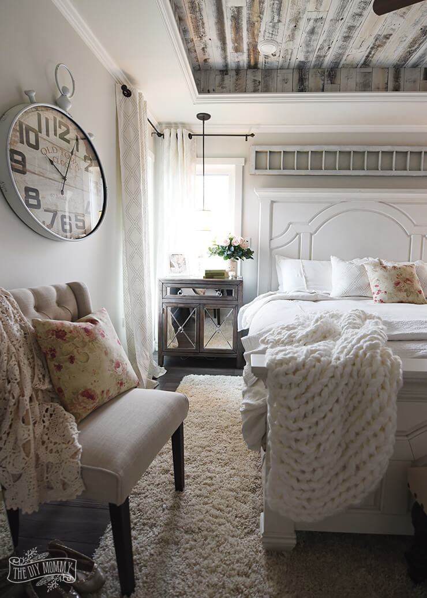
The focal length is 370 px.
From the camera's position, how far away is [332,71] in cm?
326

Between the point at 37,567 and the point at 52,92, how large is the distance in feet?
6.82

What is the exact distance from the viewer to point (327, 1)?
238cm

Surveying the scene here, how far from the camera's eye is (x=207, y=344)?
3.43 m

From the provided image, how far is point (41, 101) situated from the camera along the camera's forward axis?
1.83 metres

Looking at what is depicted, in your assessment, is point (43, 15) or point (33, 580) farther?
point (43, 15)

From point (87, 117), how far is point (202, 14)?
1121mm

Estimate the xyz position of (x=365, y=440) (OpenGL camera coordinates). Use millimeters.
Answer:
(456, -423, -1104)

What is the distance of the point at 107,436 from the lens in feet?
3.98

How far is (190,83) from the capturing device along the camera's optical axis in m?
2.93

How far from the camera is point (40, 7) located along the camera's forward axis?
5.90 feet

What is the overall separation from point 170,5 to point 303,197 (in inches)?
82.3

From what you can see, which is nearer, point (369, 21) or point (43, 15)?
point (43, 15)

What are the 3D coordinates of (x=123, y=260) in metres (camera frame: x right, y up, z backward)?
(-0.71, 0.31, -2.92)

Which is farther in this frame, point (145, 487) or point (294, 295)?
point (294, 295)

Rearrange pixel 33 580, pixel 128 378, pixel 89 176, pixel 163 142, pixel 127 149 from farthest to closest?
1. pixel 163 142
2. pixel 127 149
3. pixel 89 176
4. pixel 128 378
5. pixel 33 580

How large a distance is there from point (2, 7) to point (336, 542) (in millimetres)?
2523

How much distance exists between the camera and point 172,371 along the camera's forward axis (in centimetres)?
336

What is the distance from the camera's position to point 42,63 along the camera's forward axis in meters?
1.83

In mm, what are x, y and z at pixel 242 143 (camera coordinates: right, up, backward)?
(303, 1619, -3832)

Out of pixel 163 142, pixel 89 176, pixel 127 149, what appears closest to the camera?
pixel 89 176

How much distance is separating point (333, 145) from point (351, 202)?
0.60 meters

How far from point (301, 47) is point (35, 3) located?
6.65 ft
